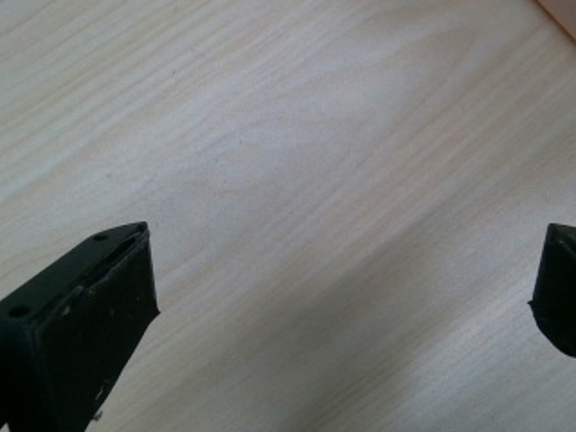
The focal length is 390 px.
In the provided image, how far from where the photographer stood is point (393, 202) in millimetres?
140

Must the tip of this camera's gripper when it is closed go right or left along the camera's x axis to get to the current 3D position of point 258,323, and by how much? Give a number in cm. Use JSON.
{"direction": "left", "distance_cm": 2.6}

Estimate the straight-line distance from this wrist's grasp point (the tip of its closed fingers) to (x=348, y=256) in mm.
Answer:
28

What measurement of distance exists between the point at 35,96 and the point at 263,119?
0.093m

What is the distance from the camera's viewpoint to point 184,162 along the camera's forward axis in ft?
0.492

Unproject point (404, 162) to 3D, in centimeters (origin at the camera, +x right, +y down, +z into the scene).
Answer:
(4.3, -1.9, 14.1)

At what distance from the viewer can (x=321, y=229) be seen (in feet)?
0.463

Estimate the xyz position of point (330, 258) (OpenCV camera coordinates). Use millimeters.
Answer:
(15, 15, 139)

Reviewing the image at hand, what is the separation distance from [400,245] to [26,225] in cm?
14.1

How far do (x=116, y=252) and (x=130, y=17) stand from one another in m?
0.123

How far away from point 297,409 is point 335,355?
0.074 feet

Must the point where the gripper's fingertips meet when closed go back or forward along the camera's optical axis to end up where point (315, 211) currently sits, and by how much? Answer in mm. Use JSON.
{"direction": "forward", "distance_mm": 29}

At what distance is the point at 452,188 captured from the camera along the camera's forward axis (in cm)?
13.8

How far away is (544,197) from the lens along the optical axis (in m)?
0.134

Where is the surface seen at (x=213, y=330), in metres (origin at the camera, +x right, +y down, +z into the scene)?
(-0.026, 0.041, 0.141)

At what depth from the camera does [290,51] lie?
5.95 inches

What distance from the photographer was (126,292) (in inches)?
3.19

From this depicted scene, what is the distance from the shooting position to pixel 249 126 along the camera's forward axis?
14.9 centimetres

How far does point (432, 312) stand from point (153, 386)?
0.102m

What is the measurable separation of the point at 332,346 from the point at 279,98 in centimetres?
9.3

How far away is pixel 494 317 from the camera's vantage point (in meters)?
0.131

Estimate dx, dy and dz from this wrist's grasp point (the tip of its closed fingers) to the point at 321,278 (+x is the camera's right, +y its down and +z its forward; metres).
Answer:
(-0.003, 0.015, 0.026)
